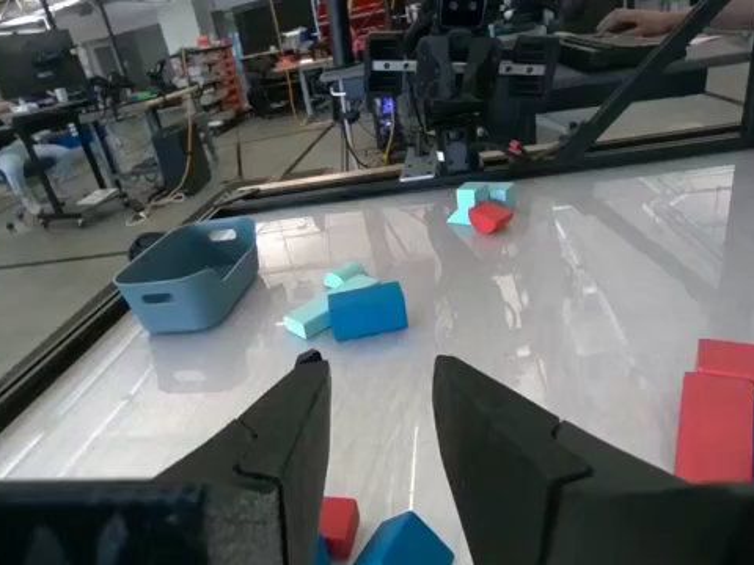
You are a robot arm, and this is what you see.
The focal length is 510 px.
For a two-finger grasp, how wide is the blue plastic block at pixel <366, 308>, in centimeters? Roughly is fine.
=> 3 cm
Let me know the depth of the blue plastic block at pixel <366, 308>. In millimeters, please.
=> 371 mm
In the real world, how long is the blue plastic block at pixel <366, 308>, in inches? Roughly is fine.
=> 2 in
